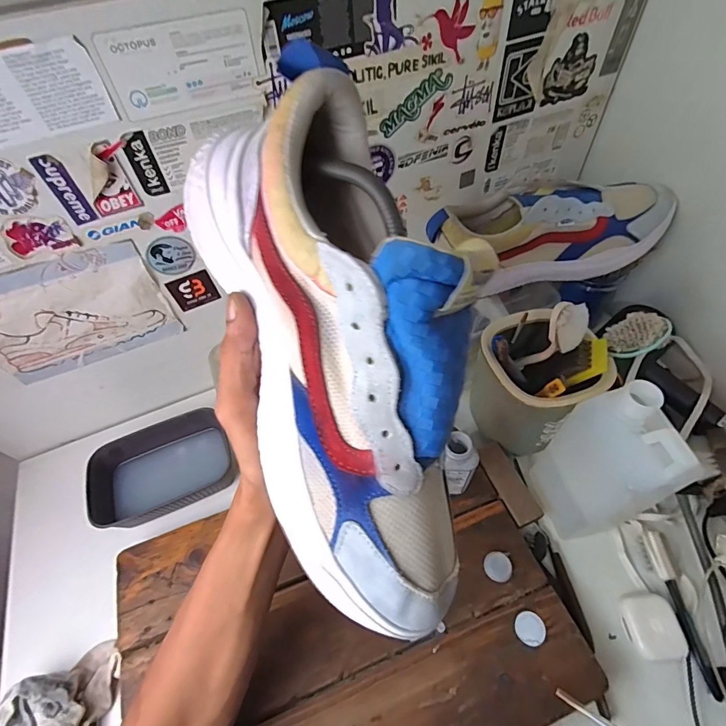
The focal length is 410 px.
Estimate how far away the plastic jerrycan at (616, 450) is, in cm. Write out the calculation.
Edge pixels: (537, 501), (674, 427)
Actual size ≈ 15.3 cm
Size in pixels = √((674 − 537)² + (501 − 427)²) = 156 px
Distance from the camera = focal length × actual size / size in pixels = 410 × 15.3 / 156 = 40.2 cm
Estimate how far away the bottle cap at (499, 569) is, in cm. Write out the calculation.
Edge pixels: (497, 551), (497, 583)
Actual size ≈ 3.3 cm
Size in pixels = 583 − 551 = 32 px
Distance from the camera = focal length × actual size / size in pixels = 410 × 3.3 / 32 = 42.3 cm
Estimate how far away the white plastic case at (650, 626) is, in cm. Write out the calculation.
Edge pixels: (637, 592), (666, 661)
Actual size ≈ 7.2 cm
Size in pixels = √((666 − 637)² + (661 − 592)²) = 75 px
Distance from the camera = focal length × actual size / size in pixels = 410 × 7.2 / 75 = 39.4 cm
